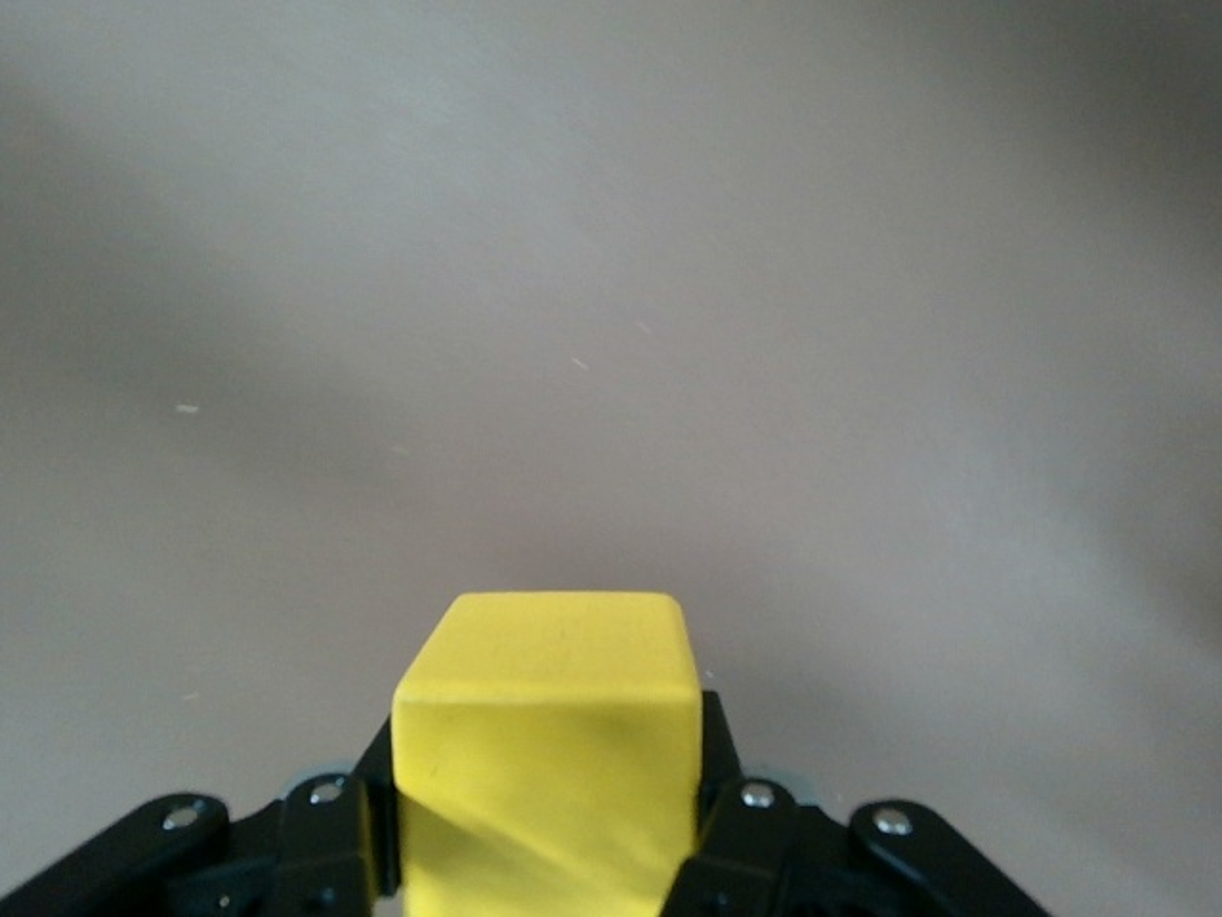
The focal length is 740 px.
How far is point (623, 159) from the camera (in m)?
0.329
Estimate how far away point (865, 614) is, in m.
0.358
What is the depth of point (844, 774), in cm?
37.0
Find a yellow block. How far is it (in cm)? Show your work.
Pixel: (545, 721)
Edges: (394, 754), (699, 754)
Apparent size = 699 - 394 = 305 px
Actual size ≈ 5.0 cm
Depth = focal length × actual size / apparent size = 740 × 5.0 / 305 = 12.1 cm
